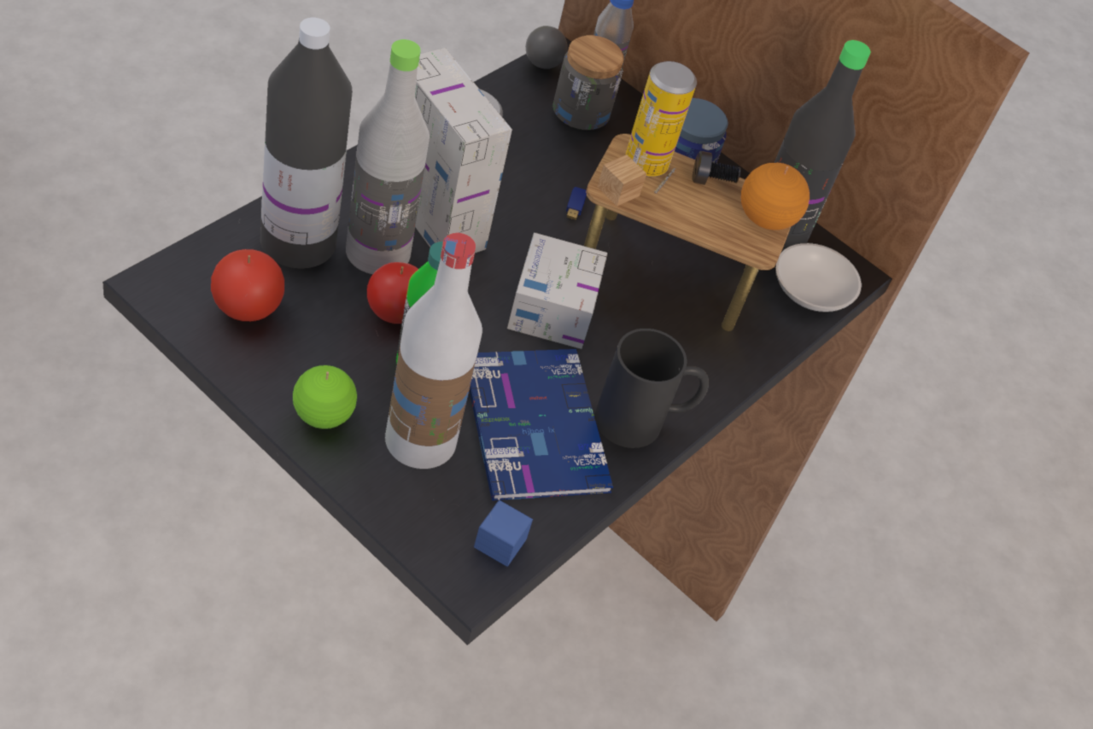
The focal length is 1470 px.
- How far off is the bowl seen at (817, 277) from the ball seen at (546, 47)?
- 0.48 m
- Can you tell how far the bolt seen at (712, 170) is from the camera?
- 1.71 m
- What is the depth value of the bowl seen at (817, 277)?
- 1.83 m
- What's nearer the camera in this picture, the point at (254, 158) or the book seen at (537, 425)?
- the book seen at (537, 425)
- Give me the depth of the ball seen at (546, 47).
- 1.96 m
- Along the viewing direction, how far away is the point at (330, 409)?
- 1.51 m
- Estimate the distance that separates the book seen at (537, 425) and the point at (289, 160).
- 0.39 m
- For this image, determine the depth of the point at (289, 160).
- 1.56 m
